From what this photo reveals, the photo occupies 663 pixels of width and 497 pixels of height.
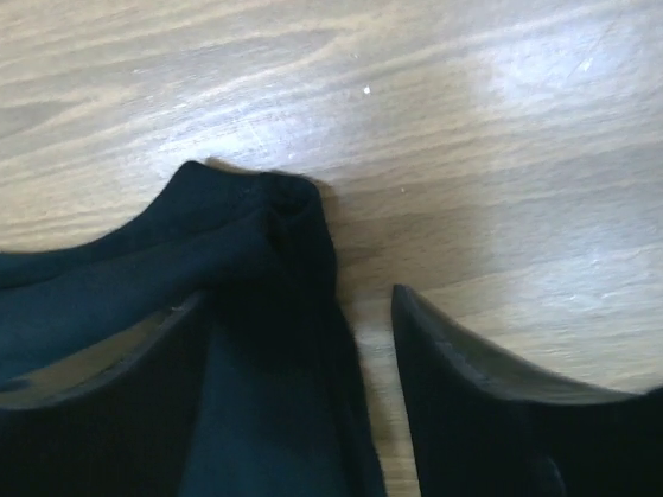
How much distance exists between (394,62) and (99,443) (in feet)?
0.42

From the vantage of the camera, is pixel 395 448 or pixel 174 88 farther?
pixel 395 448

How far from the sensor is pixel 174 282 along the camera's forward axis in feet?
0.55

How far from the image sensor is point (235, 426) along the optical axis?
184 mm

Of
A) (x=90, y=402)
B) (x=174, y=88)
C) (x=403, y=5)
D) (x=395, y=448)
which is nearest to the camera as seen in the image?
(x=90, y=402)

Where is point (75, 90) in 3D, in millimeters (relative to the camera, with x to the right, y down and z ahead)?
(-95, -58, 168)

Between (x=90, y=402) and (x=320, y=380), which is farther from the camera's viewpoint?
(x=320, y=380)

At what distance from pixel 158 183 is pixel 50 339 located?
0.240ft

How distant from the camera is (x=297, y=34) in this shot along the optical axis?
148mm

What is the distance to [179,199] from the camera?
6.62 inches

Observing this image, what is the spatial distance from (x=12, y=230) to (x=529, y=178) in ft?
0.66

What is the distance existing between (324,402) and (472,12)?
138 millimetres

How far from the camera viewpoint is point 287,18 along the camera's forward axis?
0.15 metres

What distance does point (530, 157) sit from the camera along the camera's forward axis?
0.15 meters

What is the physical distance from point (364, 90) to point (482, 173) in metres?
0.05

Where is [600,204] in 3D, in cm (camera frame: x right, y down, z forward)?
(8.3, -1.4, 14.6)

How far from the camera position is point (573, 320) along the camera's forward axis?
6.18 inches

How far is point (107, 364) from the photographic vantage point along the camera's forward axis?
8.5cm

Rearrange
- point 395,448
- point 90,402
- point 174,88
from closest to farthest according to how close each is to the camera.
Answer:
point 90,402 → point 174,88 → point 395,448

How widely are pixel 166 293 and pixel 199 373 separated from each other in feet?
0.15

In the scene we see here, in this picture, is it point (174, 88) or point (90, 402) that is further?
point (174, 88)

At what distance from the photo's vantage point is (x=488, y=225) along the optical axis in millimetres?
154

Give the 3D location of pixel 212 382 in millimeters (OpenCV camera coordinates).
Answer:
(-46, 51, 180)
